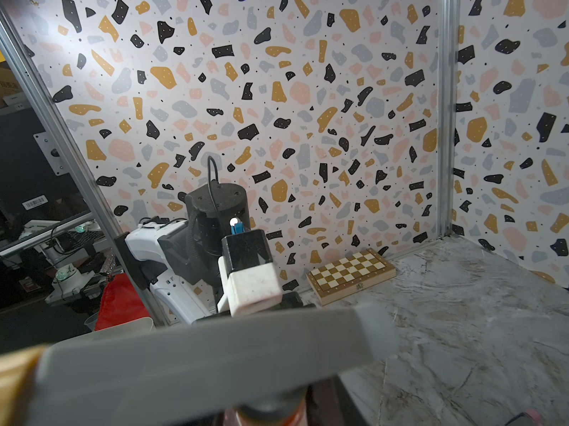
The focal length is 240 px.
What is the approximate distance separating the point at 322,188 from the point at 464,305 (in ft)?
1.476

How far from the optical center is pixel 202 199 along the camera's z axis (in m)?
0.242

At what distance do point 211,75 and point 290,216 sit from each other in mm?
435

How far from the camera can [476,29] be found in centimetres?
62.9

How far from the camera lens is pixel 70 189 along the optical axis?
66.1 centimetres

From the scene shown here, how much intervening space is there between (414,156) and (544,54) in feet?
1.051

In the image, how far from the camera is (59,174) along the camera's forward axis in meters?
0.641

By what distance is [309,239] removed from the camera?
812 mm

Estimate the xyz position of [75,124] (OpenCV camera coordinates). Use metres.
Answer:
(-0.510, -0.202, 0.541)

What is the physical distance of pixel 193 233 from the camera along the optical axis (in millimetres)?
240

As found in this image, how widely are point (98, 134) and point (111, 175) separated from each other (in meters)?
0.099

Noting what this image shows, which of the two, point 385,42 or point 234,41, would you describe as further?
point 385,42

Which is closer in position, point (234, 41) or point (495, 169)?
point (234, 41)

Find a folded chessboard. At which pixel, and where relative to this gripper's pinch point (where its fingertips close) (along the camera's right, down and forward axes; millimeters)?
[353,274], offset (211, 125, 650)

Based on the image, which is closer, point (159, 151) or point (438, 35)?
point (159, 151)

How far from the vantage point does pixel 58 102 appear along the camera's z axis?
1.700 ft

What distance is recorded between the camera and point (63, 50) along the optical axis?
49.7 cm

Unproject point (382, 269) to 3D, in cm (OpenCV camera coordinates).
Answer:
(28.7, 15.9, 74.1)
